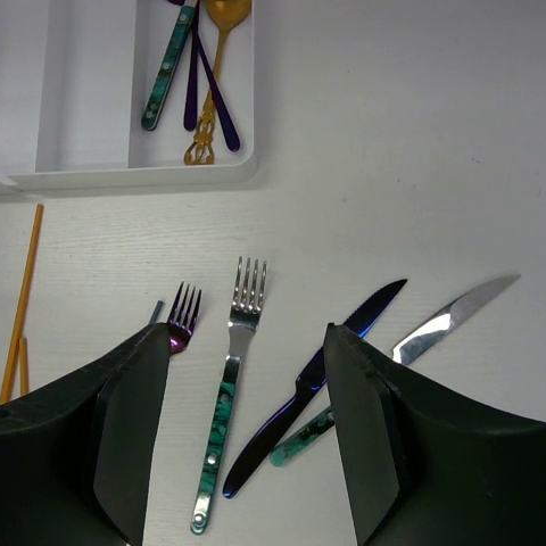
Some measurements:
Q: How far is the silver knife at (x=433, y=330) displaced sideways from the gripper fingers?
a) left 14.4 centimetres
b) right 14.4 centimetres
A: b)
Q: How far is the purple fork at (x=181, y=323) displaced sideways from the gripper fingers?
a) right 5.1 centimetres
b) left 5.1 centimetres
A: b)
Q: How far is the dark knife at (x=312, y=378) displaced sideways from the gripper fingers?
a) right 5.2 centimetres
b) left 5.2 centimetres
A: a)
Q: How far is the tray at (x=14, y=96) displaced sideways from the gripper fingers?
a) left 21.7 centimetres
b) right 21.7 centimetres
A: a)
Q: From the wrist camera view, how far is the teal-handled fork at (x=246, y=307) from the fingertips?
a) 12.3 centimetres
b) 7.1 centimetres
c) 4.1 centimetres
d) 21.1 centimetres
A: d)
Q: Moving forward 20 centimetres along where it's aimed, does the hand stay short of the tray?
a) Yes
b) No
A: a)
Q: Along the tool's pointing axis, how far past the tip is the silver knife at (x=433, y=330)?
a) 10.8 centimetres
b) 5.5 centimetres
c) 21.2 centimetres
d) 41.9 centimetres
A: a)
